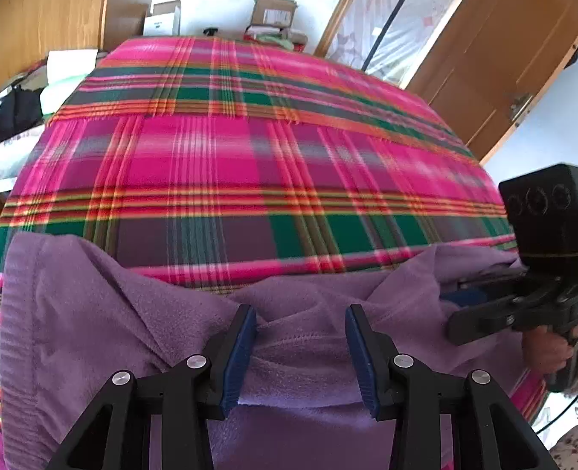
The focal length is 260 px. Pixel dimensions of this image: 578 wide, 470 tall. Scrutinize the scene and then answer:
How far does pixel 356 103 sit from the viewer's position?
1.246 ft

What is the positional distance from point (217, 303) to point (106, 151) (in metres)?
0.168

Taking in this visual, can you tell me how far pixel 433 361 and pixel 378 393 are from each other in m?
0.098

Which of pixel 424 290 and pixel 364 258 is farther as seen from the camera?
pixel 364 258

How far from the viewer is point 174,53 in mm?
318

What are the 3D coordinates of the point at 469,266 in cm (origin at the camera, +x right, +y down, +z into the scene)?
(16.8, 2.9, 20.2)

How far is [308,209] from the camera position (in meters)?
0.209

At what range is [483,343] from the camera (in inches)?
5.82

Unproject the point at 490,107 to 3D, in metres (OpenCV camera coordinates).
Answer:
(0.992, -0.652, 0.910)

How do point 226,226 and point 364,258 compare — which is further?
point 364,258

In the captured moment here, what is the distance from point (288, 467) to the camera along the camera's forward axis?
93mm

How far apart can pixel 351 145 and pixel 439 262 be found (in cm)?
16.6

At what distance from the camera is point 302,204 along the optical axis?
0.210m

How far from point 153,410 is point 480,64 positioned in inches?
68.19

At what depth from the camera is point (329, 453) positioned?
10.0 cm

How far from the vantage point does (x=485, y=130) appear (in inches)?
37.49

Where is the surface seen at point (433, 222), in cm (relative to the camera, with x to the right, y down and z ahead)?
(16.0, -1.5, 26.0)

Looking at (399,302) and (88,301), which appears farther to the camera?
(399,302)

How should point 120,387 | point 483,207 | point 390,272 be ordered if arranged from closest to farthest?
1. point 120,387
2. point 390,272
3. point 483,207

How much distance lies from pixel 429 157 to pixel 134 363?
436 mm

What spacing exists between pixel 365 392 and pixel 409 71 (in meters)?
2.181

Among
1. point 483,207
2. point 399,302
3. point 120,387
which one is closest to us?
point 120,387

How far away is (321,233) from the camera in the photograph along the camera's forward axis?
200 mm
